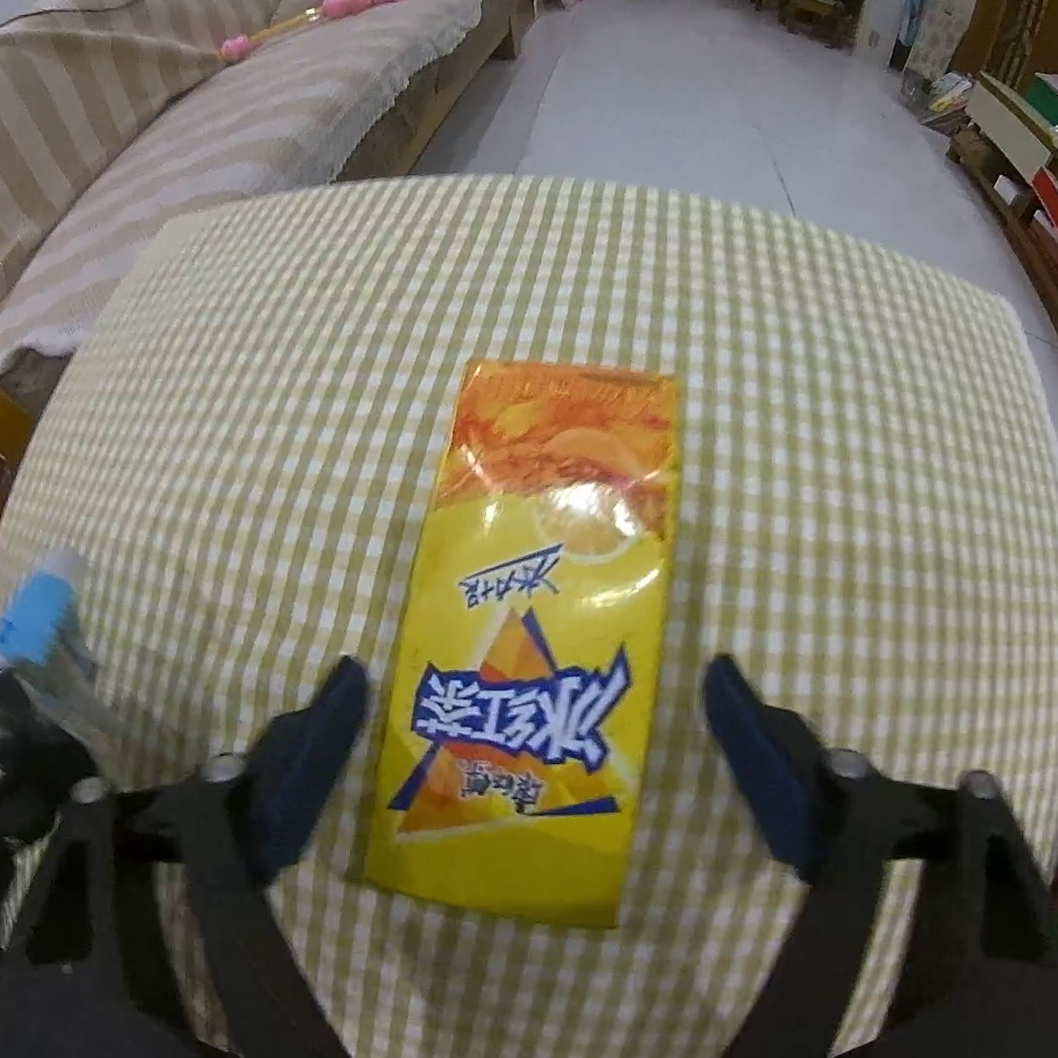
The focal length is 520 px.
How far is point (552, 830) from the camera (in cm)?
8.9
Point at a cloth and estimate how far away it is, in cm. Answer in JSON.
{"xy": [234, 451], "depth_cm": 17.0}
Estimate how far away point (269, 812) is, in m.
0.064
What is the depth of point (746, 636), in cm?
13.7
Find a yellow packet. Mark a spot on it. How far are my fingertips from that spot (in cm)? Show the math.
Where the fingertips would meet: at (539, 669), depth ≈ 12.9 cm
Yellow packet: at (523, 689), depth ≈ 10.0 cm
Forward = object depth - fingertip depth = 10.0 - 12.9 = -2.9 cm
Right of the fingertips ≈ -0.4 cm
Down from the fingertips ≈ -0.4 cm
Total distance = sqrt(forward^2 + right^2 + down^2) = sqrt((-2.9)^2 + (-0.4)^2 + (-0.4)^2) = 3.0 cm
